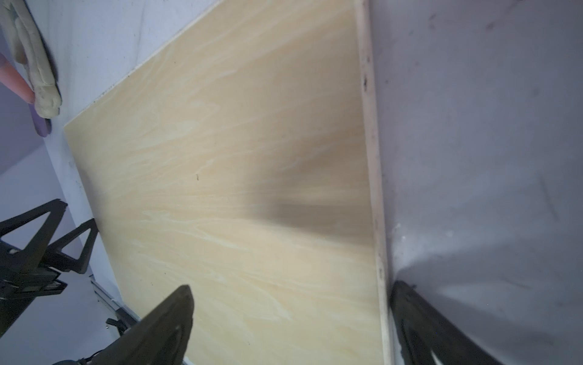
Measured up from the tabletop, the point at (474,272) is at 0.000 m.
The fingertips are 0.031 m off the tabletop.
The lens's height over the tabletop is 0.094 m.
